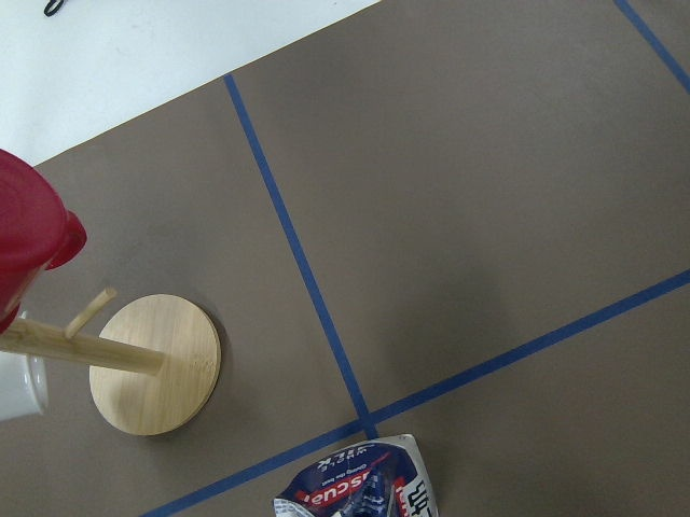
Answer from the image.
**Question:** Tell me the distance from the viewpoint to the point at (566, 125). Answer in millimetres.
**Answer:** 476 millimetres

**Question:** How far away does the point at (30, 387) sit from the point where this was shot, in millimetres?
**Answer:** 351 millimetres

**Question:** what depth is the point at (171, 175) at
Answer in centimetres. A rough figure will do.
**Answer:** 53 centimetres

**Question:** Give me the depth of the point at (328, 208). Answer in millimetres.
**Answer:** 492 millimetres

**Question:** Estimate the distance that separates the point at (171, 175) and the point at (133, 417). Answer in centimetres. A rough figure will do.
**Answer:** 25 centimetres

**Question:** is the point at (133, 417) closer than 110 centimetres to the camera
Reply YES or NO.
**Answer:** YES

